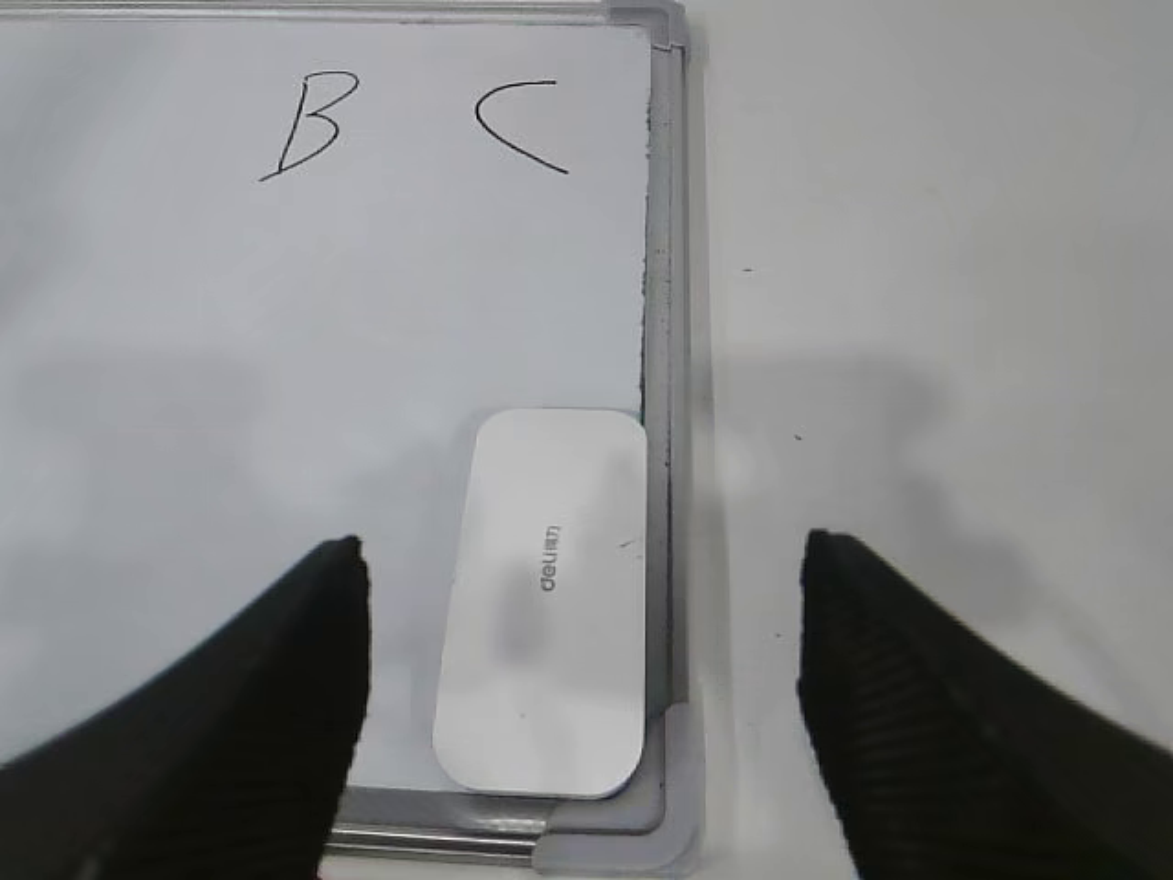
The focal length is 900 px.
> Is the white rounded plastic eraser at [545, 602]'s width under 3.8 centimeters? Reply YES or NO.
NO
> Before I go further, how long is the white rounded plastic eraser at [545, 602]?
13.3 centimeters
> What's the depth to the white rounded plastic eraser at [545, 602]?
28.0 centimeters
